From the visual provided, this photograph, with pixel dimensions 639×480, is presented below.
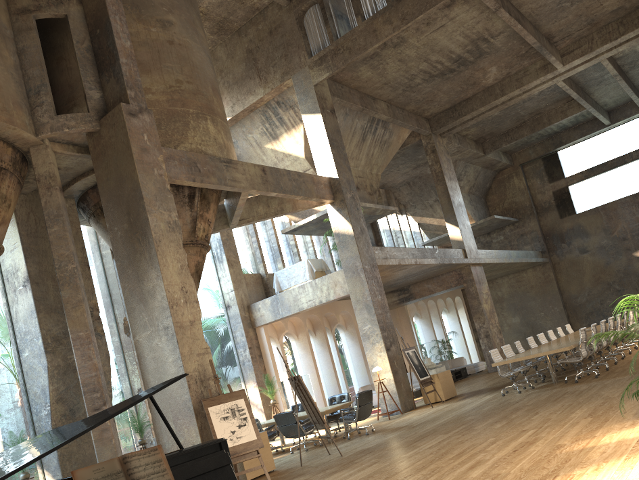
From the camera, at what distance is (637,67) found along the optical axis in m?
23.0

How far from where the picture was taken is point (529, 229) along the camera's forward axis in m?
29.0

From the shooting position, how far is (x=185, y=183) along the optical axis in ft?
38.7

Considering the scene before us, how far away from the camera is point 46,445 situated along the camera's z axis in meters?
2.33

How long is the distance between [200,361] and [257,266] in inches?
396

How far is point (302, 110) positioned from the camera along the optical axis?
16.4 meters

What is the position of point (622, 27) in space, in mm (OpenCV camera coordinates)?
(8944, -6199, 18633)

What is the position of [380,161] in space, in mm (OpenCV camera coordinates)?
(2141, -2723, 21520)

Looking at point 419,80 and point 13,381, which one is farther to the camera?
point 13,381

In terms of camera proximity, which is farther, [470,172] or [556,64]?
[470,172]

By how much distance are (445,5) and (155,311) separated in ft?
35.2

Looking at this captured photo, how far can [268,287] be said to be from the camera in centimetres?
1899

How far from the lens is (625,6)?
711 inches

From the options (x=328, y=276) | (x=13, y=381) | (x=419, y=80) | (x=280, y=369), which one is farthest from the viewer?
(x=280, y=369)

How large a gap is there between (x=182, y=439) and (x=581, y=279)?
2371 cm

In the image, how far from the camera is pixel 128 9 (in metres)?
12.6

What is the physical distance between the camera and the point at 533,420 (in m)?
8.58

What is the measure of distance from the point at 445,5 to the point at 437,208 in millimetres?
13690

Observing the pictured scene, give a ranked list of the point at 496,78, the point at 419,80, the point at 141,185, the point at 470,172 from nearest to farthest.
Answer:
the point at 141,185
the point at 419,80
the point at 496,78
the point at 470,172

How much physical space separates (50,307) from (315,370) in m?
9.64

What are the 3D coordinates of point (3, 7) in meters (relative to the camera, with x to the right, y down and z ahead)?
(-5.21, -3.80, 10.30)

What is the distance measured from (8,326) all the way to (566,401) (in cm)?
3565

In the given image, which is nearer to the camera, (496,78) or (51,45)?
(51,45)
